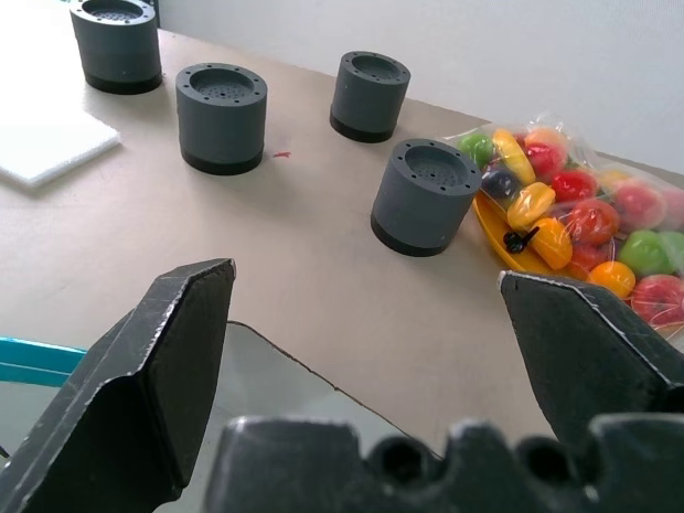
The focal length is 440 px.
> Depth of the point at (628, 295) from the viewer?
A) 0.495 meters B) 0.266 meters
B
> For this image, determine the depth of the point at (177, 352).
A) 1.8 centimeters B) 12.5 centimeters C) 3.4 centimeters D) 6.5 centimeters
D
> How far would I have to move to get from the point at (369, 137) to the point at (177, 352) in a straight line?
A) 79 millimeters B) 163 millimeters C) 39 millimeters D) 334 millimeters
D
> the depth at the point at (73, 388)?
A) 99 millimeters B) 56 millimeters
B
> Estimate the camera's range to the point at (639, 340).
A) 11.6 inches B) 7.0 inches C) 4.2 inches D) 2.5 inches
D
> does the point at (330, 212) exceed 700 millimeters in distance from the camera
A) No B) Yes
A
